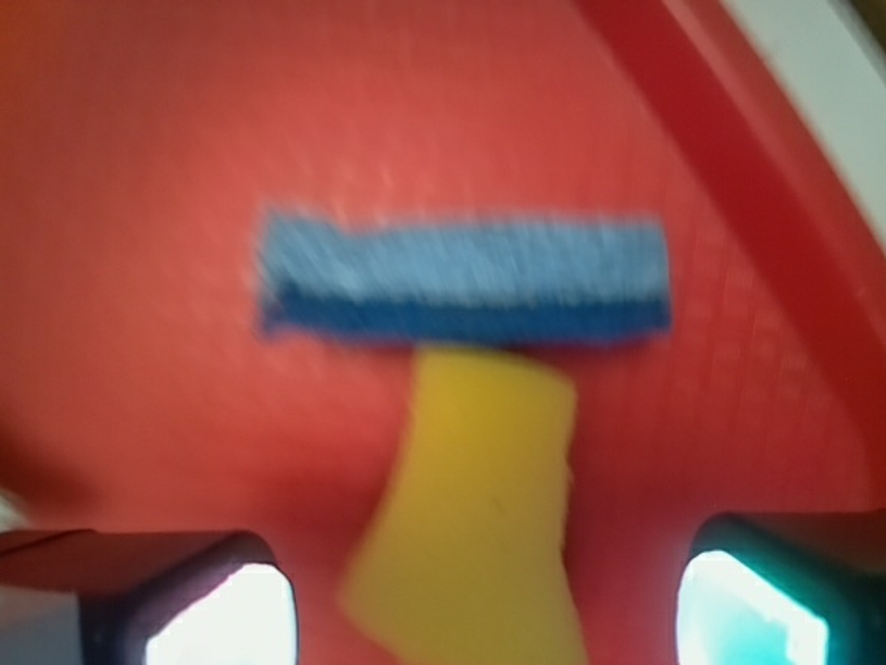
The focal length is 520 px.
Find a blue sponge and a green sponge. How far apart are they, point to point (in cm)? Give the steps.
Blue sponge: at (463, 279), depth ≈ 7.7 cm
Green sponge: at (471, 524), depth ≈ 8.1 cm
Difference in the image plane ≈ 3.8 cm
Depth difference = 8.1 - 7.7 = 0.4 cm
Straight-line distance = sqrt(difference in the image plane^2 + depth difference^2) = sqrt(3.8^2 + 0.4^2) = 3.8 cm
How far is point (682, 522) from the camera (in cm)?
11.1
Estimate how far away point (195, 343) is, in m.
0.101
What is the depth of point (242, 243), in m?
0.100
